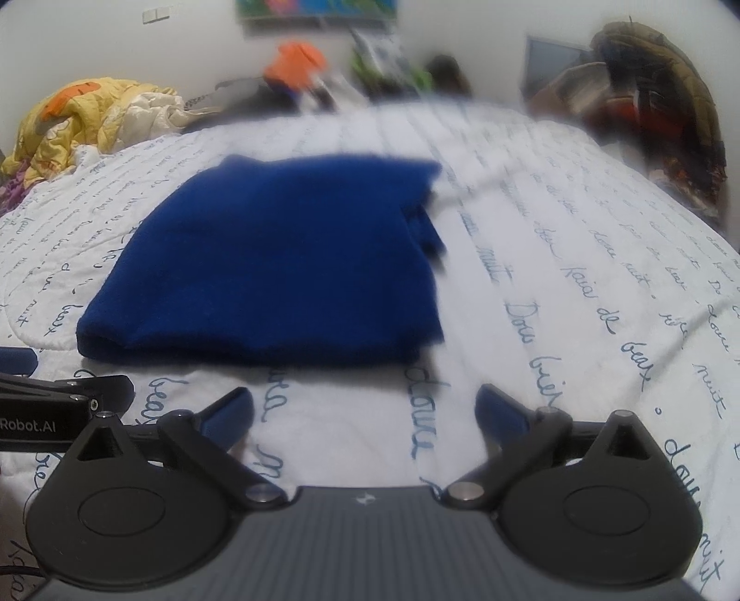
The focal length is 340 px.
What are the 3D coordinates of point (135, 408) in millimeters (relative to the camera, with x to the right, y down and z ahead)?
(-111, 47, 134)

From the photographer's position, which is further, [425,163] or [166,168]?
[166,168]

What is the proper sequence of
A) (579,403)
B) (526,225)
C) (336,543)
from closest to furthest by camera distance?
(336,543)
(579,403)
(526,225)

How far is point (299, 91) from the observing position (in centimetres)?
81.9

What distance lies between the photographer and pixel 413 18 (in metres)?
2.00

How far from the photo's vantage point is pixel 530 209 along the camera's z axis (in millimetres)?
306

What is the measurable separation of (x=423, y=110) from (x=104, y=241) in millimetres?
736

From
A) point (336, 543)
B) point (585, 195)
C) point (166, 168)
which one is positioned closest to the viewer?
point (336, 543)

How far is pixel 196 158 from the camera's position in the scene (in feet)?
1.55

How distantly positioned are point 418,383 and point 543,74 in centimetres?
249.3

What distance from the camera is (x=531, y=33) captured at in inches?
62.73

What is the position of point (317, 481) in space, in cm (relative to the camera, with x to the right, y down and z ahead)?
(-1.9, 6.6, 12.0)

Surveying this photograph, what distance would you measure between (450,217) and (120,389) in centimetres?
27.0

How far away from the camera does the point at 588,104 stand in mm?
1122

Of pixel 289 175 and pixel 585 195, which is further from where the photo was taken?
pixel 585 195

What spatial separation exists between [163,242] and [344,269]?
0.410 feet

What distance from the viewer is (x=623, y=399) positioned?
13.8 centimetres

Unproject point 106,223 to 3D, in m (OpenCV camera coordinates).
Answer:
(-0.303, -0.101, 0.311)

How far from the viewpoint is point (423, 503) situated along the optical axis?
0.05 m

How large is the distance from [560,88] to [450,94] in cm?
132.5

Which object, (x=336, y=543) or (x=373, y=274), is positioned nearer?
(x=336, y=543)

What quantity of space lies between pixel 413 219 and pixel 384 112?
0.63 m

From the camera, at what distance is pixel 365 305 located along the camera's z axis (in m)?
0.16
